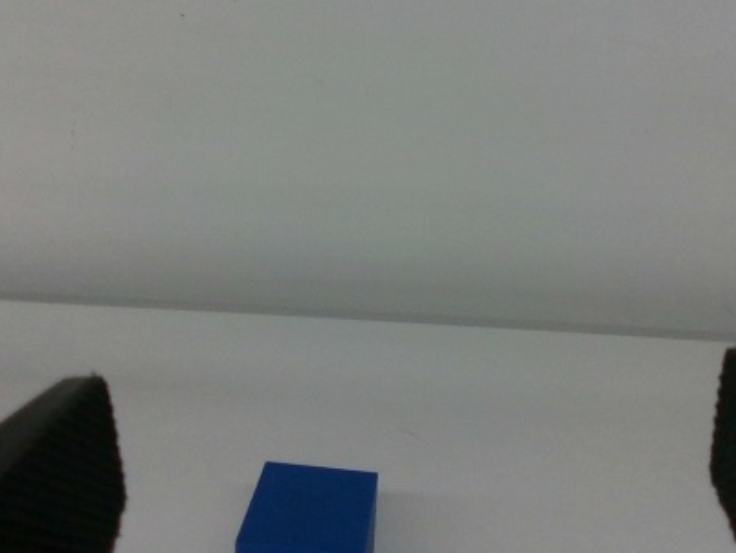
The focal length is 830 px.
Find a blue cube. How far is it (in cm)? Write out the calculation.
Location: (312, 504)
Edges: (251, 506), (373, 514)
Size in the image = sqrt((373 - 251)**2 + (514 - 506)**2) = 122 px
Actual size ~ 5.5 cm
Depth = focal length * actual size / size in the image = 830 * 5.5 / 122 = 37.4 cm
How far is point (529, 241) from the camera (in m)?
0.639
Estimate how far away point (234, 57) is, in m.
0.588
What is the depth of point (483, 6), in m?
0.572
